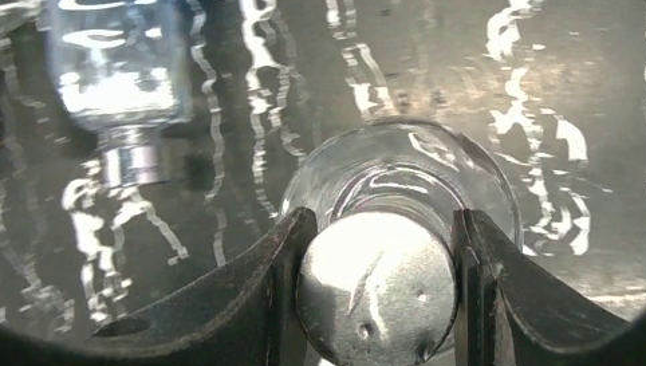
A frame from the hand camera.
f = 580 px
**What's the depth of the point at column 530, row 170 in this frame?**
About 328 millimeters from the camera.

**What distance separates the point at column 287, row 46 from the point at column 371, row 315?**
It's about 273 millimeters.

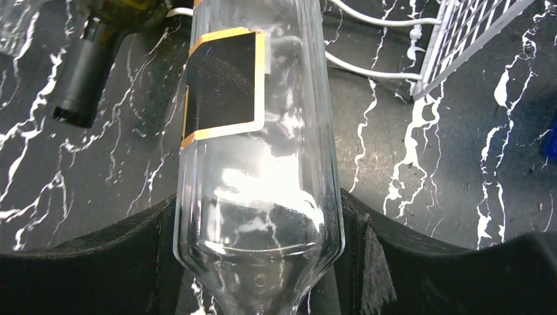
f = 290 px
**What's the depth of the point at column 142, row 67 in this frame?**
About 247 millimeters from the camera.

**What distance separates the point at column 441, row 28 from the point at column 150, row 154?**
It's about 238 millimeters.

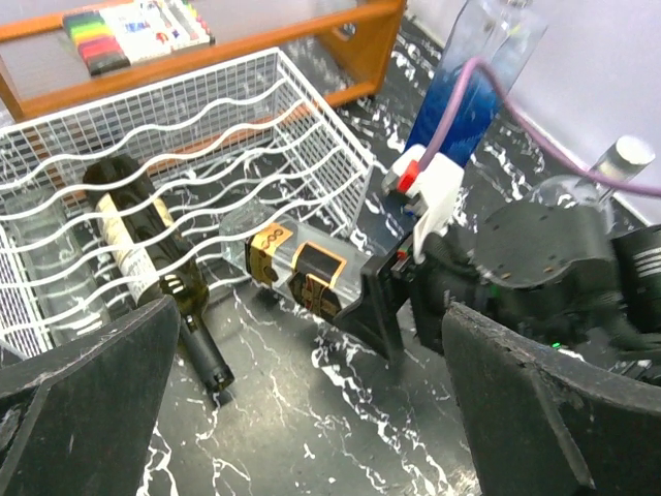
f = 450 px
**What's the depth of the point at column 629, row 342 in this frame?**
About 276 millimeters from the camera.

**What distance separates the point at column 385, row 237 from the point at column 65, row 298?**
It's about 384 millimeters.

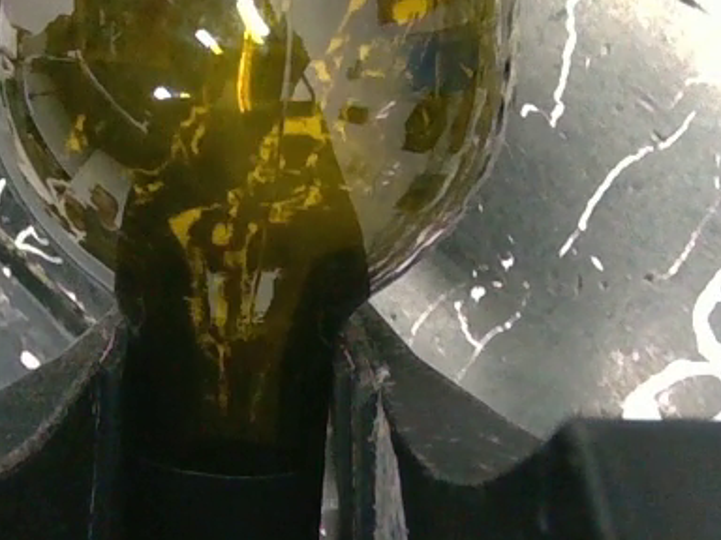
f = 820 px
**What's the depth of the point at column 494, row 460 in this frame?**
About 74 millimeters from the camera.

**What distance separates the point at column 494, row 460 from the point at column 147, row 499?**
It's about 58 millimeters.

